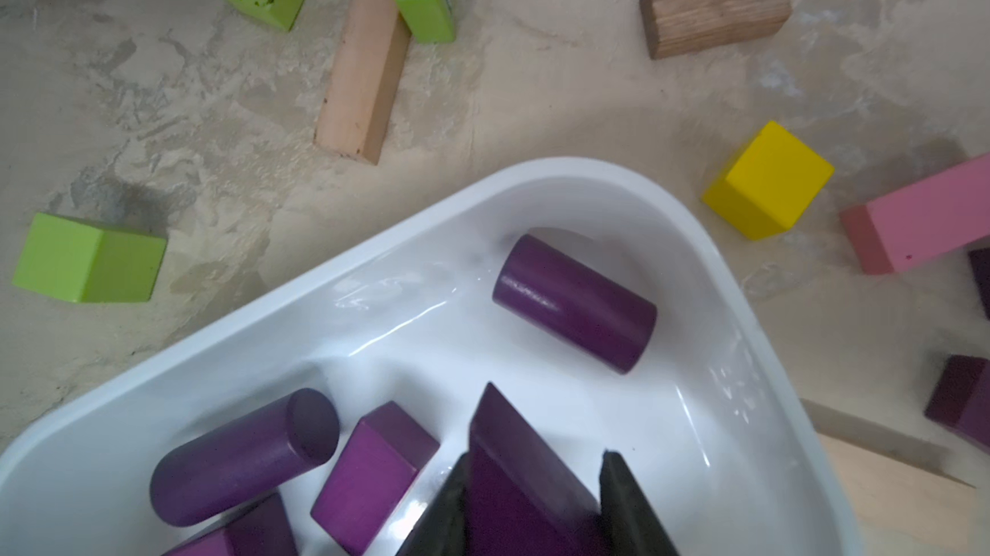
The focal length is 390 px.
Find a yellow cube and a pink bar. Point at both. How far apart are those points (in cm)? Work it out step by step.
Yellow cube: pixel (770, 184), depth ≈ 14.9 cm
Pink bar: pixel (967, 203), depth ≈ 16.0 cm
Offset in the image plane ≈ 8.9 cm
Depth offset = 16.0 − 14.9 = 1.1 cm
Distance = √(offset in the image plane² + depth offset²) = √(8.9² + 1.1²) = 9.0 cm
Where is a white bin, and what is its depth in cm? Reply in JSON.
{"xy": [385, 326], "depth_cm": 18.0}
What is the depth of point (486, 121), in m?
0.189
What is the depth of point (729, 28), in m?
0.175
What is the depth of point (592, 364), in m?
0.174
